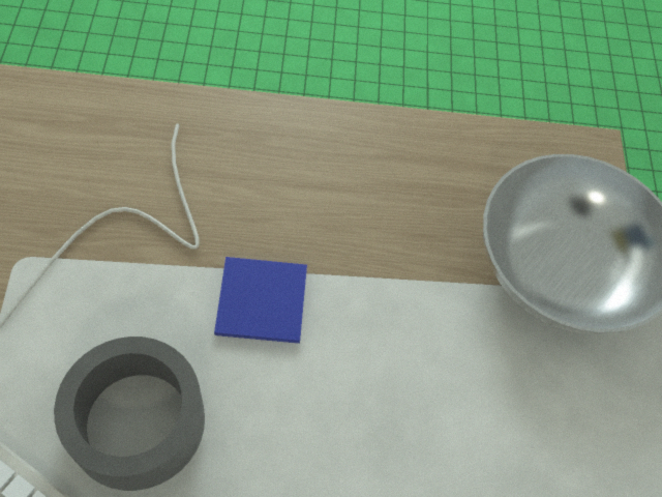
closer one? the tile at (261, 300) / the point at (110, 97)
Should be the tile at (261, 300).
Work out how far the tile at (261, 300) is from the bowl at (576, 243). Measure in mm.
Somewhere around 294 mm.
For the bowl at (576, 243) and the point at (431, 67), which is farther from the camera?
The more distant is the point at (431, 67).
How much distance lies between the point at (364, 326) and the point at (532, 214), point to point, in mm?
I get 194 mm.
What is the distance between the camera and the point at (164, 377), in mm?
Depth: 589 mm.
